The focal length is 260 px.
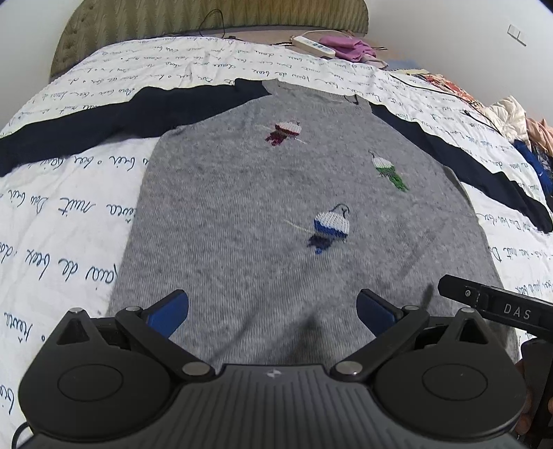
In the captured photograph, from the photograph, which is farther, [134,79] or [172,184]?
[134,79]

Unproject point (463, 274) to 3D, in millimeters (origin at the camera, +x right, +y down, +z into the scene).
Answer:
(207, 54, 230)

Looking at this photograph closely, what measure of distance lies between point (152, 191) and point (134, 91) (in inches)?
10.58

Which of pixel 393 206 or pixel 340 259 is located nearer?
pixel 340 259

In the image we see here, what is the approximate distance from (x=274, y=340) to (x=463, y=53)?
2.183 m

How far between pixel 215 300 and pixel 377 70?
2.392 ft

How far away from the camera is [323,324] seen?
175 millimetres

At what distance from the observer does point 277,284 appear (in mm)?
190

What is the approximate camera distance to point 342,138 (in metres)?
0.346

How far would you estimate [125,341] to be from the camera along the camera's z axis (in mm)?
79

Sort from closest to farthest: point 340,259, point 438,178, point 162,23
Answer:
point 340,259
point 438,178
point 162,23

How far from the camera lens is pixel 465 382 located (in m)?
0.042

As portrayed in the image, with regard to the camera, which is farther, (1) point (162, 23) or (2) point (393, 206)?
(1) point (162, 23)

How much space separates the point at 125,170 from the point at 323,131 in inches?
10.31

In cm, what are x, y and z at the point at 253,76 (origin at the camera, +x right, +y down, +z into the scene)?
(-4.4, -28.7, 44.5)

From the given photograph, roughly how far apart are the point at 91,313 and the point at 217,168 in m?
0.180

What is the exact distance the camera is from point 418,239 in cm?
24.4

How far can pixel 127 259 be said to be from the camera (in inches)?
7.00

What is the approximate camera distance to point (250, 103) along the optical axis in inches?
14.10

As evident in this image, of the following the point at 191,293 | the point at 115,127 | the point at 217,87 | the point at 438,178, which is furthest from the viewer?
the point at 217,87

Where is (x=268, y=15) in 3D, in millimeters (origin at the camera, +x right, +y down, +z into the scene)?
(-37, -1041, 984)

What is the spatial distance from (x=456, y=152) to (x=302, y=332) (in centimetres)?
45.7

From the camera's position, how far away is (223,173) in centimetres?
25.4
